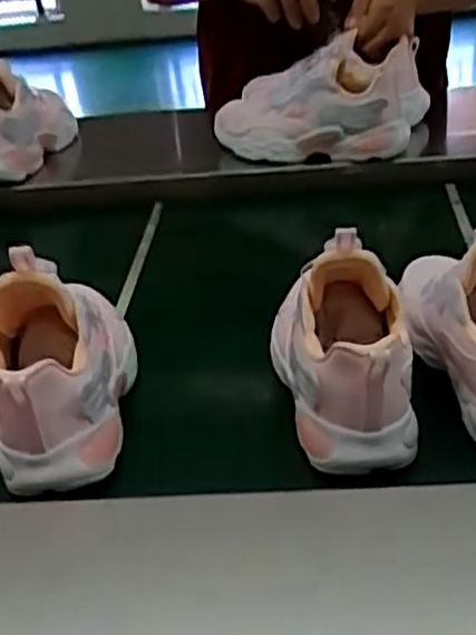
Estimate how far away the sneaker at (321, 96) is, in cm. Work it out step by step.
Edge pixels: (217, 110), (429, 106)
True size across the view ≈ 23.2 cm
Apparent size = √((429 − 217)² + (110 − 106)²) = 212 px
Focal length ≈ 790 px
Distance from the camera = focal length × true size / apparent size = 790 × 23.2 / 212 = 86.5 cm
